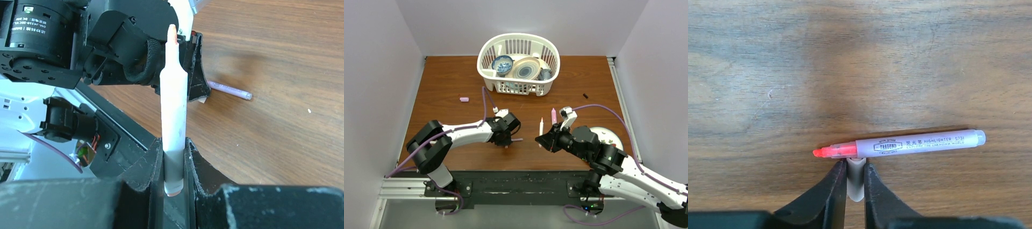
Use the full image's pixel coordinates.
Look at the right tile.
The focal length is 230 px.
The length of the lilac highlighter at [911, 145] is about 107mm.
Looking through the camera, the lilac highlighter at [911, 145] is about 140mm away.
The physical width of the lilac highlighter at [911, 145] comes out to 11mm.
